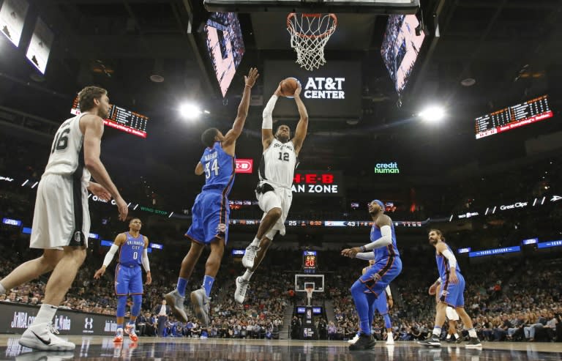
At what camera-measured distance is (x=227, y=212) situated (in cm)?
475

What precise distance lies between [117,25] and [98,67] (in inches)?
129

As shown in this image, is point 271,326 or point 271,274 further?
point 271,274

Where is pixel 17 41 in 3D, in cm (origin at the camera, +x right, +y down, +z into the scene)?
(-556, -294, 886)

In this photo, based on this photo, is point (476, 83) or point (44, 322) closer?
point (44, 322)

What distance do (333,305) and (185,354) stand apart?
2240 centimetres

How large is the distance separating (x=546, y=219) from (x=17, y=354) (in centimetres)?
2864

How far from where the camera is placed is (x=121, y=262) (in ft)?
25.6

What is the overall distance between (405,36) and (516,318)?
12978 mm

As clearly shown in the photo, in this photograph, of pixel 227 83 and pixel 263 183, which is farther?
pixel 227 83

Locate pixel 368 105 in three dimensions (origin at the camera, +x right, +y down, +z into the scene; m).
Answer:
(3.55, -3.06, 17.00)

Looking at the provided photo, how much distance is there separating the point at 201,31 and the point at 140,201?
74.5 feet

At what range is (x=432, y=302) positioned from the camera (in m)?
24.9

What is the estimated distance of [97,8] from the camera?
11500 mm

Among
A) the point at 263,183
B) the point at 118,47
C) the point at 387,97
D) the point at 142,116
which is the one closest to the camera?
the point at 263,183

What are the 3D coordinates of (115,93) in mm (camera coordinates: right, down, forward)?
(-7053, -3722, 17906)

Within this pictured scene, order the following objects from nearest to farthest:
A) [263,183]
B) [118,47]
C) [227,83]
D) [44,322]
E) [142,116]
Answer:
1. [44,322]
2. [263,183]
3. [227,83]
4. [118,47]
5. [142,116]

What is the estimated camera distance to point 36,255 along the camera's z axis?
21.5 metres

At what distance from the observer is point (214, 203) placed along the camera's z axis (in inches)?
183

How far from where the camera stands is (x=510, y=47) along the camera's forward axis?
12.3 m

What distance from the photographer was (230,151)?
4973 millimetres

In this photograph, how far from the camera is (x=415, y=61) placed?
803cm

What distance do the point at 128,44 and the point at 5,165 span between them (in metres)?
13.8
